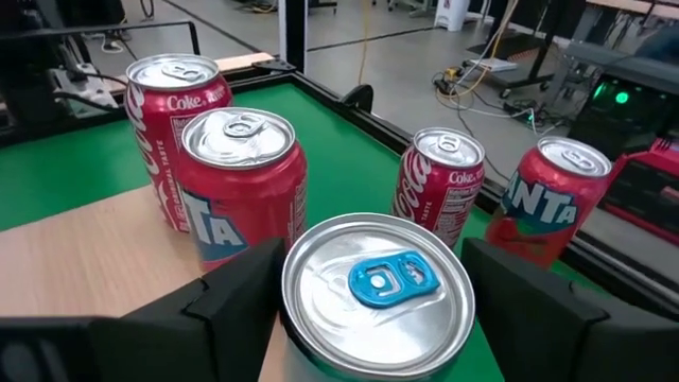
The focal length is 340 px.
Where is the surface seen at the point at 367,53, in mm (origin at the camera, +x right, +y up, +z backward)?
(223, 1367, -3346)

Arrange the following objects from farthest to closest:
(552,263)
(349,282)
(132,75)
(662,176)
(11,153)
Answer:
(662,176) → (11,153) → (552,263) → (132,75) → (349,282)

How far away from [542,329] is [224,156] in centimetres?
13.3

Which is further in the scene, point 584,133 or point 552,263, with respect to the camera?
point 584,133

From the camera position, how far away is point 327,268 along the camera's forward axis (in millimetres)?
97

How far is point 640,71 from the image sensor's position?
1965 mm

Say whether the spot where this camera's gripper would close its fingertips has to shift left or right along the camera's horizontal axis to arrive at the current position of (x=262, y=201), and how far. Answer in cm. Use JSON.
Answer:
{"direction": "left", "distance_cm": 4.8}

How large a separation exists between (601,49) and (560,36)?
1275mm

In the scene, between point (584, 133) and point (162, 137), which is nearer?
point (162, 137)

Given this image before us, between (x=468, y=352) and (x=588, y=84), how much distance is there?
287.1 cm

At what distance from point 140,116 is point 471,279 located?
205 millimetres

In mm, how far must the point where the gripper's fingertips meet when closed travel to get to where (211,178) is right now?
83

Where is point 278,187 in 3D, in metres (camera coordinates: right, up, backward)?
(-0.030, 0.003, -0.158)

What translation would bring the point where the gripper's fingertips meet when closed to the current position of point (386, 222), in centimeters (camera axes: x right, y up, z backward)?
(0.3, 0.9, -0.3)

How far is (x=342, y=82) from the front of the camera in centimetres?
275.9

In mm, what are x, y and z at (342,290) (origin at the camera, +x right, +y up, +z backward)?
(-1, -26, -92)

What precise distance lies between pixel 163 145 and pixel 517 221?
0.909 ft

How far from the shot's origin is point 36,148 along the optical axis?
41.5 cm

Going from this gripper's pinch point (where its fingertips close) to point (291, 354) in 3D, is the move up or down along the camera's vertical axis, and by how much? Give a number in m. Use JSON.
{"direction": "down", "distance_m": 0.024}

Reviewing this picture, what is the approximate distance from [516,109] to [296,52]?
66.44 inches

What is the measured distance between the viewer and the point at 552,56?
2.976 m

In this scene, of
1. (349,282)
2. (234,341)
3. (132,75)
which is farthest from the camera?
(132,75)

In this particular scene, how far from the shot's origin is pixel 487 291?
0.297 ft

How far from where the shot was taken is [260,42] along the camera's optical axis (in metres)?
3.183

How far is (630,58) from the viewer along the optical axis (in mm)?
2068

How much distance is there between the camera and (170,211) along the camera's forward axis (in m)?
0.258
